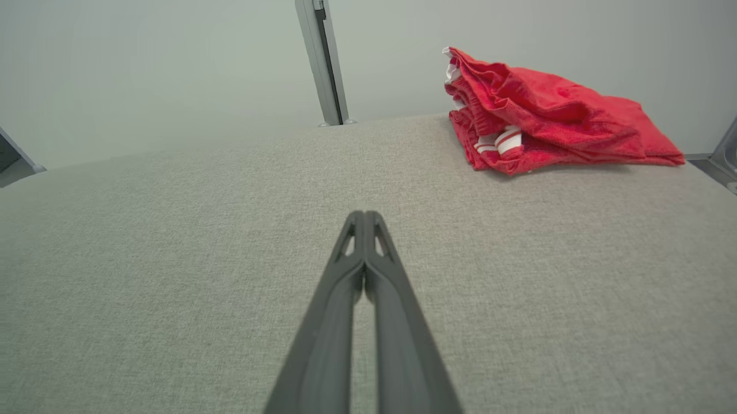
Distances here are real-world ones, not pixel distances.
Prompt: How far do you reckon the spot at pixel [524, 271] is from the spot at pixel [161, 103]? Reply in plain English.
Response: 87.3 cm

Prompt: Find which of the spot at pixel [161, 103] and the spot at pixel [465, 158] lies farther from the camera. Reply in plain English.
Response: Probably the spot at pixel [161, 103].

Prompt: Find the difference in distance from the camera, the spot at pixel [144, 185] versus the spot at pixel [655, 155]. Reply in plain English.
Response: About 9.1 cm.

Prompt: I want to know how far the spot at pixel [652, 218] is from the camera. Reply in plain English.
Response: Somewhere near 21.6 cm.

Prompt: Say the depth of the spot at pixel [215, 197]. Reply in plain English.
Response: 30.7 cm, roughly.

